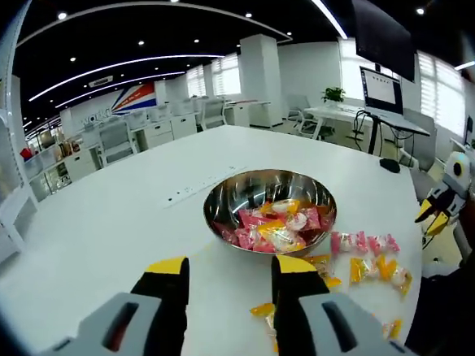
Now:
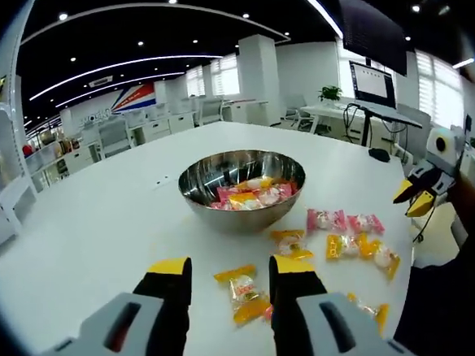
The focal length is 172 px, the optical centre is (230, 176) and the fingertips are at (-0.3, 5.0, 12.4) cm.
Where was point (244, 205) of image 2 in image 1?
[272, 234]
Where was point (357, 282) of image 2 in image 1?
[376, 303]
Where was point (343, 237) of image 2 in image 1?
[365, 261]
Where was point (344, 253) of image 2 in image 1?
[366, 276]
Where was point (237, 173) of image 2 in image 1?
[262, 197]
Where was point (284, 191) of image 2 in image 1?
[311, 217]
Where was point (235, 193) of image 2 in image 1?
[261, 219]
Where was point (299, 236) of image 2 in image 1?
[326, 262]
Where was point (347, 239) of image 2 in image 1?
[369, 262]
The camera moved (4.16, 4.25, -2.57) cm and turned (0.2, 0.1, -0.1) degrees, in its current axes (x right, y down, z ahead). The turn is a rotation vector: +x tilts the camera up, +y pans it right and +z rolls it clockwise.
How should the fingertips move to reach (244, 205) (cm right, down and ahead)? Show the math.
Same point in image 1: (272, 234)
Lens distortion: too large to triangulate
Depth ≈ 26.0 cm
Right of the camera = (x - centre x) × depth / focal length = (244 - 230) × 26.0 / 172 = 2.1 cm
Down from the camera = (y - centre y) × depth / focal length = (205 - 176) × 26.0 / 172 = 4.4 cm
From the fingertips = (right, down, depth) - fingertips = (2.1, 4.4, 26.0) - (-0.3, 5.0, 12.4) = (2.4, -0.6, 13.6) cm
Between the fingers? no
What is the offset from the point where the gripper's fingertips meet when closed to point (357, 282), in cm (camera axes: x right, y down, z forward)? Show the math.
Same point in image 1: (376, 303)
Lens distortion: too large to triangulate
Depth ≈ 14.7 cm
Right of the camera ≈ 16.8 cm
Down from the camera ≈ 14.1 cm
From the fingertips = (right, down, depth) - fingertips = (16.8, 14.1, 14.7) - (-0.3, 5.0, 12.4) = (17.1, 9.1, 2.3) cm
Between the fingers? no
